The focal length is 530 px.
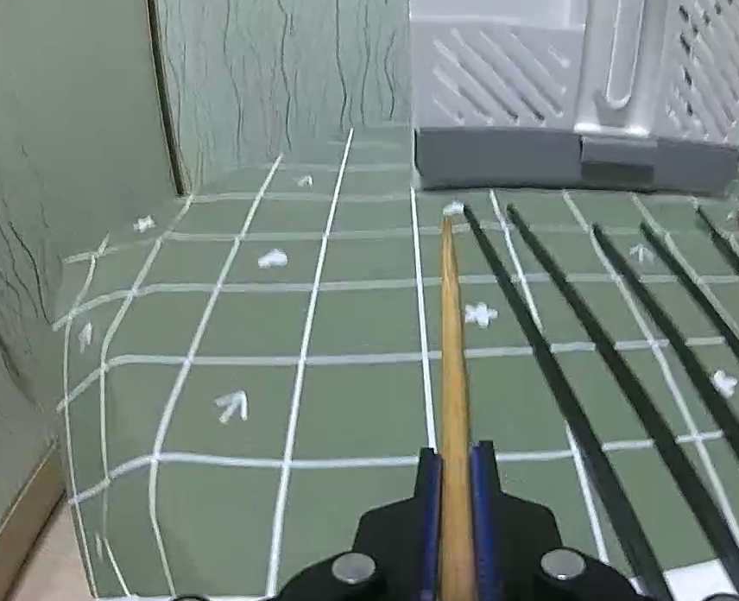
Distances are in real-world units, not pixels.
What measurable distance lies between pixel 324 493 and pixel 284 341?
0.253 ft

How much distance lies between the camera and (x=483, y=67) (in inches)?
11.29

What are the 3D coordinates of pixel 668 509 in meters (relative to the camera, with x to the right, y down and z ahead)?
(0.094, 0.066, 0.140)

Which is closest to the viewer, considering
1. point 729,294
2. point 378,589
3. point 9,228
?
point 378,589

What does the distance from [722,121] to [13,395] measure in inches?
31.35

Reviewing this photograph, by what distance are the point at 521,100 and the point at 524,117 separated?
0.038 ft

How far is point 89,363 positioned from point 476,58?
0.862 feet

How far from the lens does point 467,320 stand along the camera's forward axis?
0.222 metres

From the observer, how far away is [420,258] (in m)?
0.265

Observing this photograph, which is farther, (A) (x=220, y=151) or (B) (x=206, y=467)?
(A) (x=220, y=151)

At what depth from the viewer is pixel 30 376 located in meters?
0.603

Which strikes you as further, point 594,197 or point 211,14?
point 211,14

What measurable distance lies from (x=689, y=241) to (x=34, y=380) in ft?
2.430

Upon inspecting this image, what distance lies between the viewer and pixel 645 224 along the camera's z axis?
0.286 meters

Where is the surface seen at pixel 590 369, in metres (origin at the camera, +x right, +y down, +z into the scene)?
(0.085, 0.026, 0.193)

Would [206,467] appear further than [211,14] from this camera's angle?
No

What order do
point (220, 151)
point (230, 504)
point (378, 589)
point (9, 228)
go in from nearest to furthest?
point (378, 589) → point (230, 504) → point (9, 228) → point (220, 151)

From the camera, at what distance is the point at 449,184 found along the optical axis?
32.6 centimetres

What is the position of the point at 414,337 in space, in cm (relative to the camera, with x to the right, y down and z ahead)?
(1.8, 1.5, 21.6)

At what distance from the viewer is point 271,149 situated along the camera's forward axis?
0.810m

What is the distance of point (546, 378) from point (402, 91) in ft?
1.978

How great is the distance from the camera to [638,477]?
15.1 centimetres

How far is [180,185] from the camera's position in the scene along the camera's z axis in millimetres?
896
